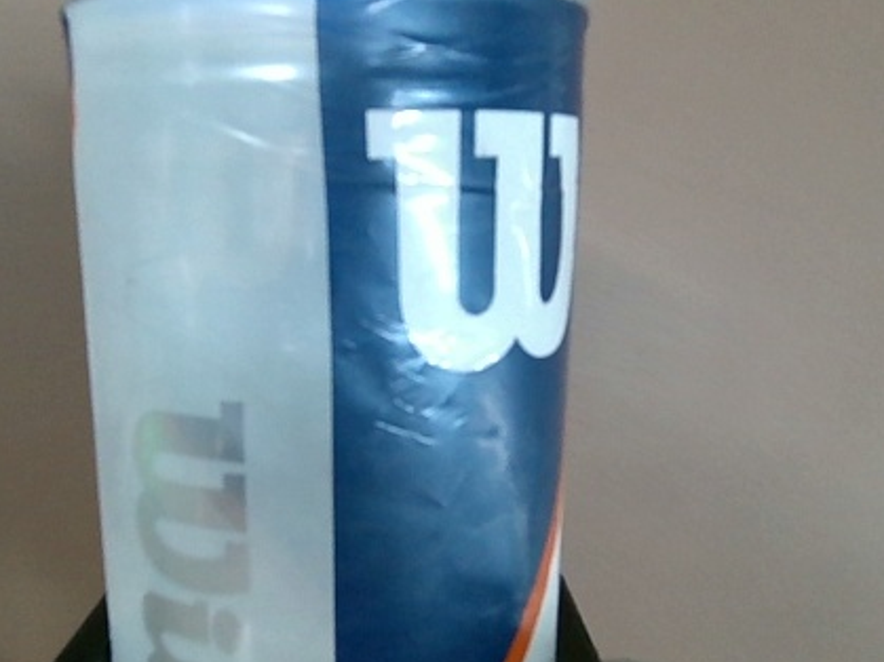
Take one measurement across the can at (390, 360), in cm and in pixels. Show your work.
Physical size ≈ 6.0 cm
Endpoints: (89, 360), (564, 360)
Apparent size = 564 - 89 = 475 px
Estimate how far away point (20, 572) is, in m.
0.27
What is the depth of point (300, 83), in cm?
8.6
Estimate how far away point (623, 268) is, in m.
0.30
